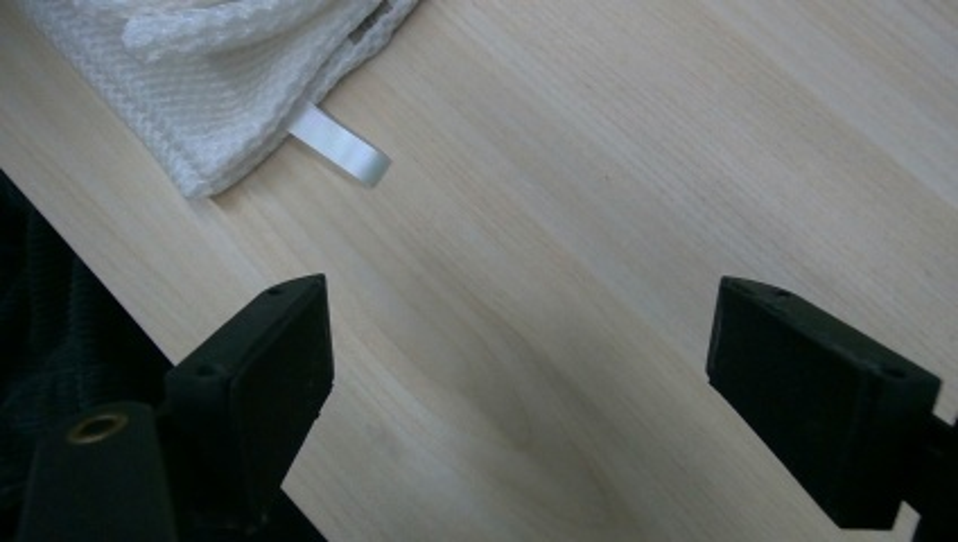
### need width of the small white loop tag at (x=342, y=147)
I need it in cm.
about 1.1 cm

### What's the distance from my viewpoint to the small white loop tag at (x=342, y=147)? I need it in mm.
about 151 mm

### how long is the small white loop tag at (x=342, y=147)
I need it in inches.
about 1.3 in

